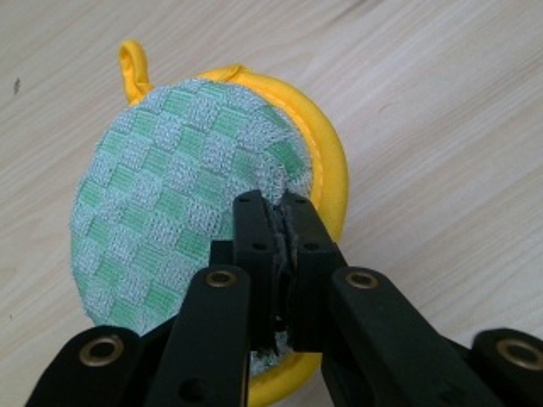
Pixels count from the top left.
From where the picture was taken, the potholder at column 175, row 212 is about 12.5 cm away.
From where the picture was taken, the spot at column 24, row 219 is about 24.2 cm away.
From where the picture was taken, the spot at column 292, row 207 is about 9.9 cm away.
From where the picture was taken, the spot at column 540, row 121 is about 20.1 cm away.
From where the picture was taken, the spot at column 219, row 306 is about 6.3 cm away.
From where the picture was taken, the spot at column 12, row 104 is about 27.8 cm away.
